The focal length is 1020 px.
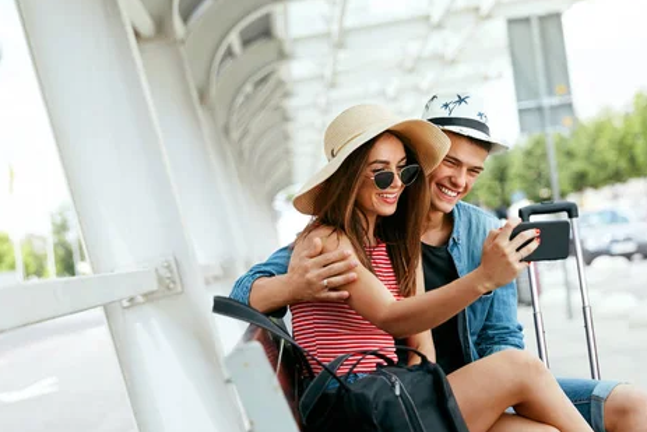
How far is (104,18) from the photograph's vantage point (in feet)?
13.9

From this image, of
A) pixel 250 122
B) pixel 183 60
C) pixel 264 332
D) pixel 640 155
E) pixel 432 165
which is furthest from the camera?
pixel 640 155

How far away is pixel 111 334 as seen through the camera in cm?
422

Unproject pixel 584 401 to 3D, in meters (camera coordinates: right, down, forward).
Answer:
(0.84, 0.60, 3.29)

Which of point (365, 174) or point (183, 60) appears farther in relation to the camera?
point (183, 60)

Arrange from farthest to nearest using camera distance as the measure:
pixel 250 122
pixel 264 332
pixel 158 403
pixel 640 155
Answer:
1. pixel 640 155
2. pixel 250 122
3. pixel 158 403
4. pixel 264 332

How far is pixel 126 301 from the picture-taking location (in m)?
4.19

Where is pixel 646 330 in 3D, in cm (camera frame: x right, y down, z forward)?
(343, 122, 1084)

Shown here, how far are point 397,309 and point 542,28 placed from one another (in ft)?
33.3

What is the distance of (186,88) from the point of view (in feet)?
30.8

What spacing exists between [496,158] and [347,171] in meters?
68.8

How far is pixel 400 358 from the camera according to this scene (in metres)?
3.20

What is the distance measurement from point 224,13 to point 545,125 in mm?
4240

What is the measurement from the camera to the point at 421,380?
2549mm

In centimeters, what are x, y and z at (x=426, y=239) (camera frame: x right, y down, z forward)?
(38, 9, 377)

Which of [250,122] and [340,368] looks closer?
[340,368]

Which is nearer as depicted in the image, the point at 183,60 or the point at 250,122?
the point at 183,60

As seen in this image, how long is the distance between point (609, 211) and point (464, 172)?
25.5 m

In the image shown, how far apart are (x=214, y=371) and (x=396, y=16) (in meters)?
13.4

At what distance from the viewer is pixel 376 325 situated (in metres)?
2.92

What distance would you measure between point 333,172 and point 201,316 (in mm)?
1423

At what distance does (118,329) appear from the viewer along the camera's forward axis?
4186 millimetres

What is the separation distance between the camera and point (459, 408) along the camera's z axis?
2618 mm
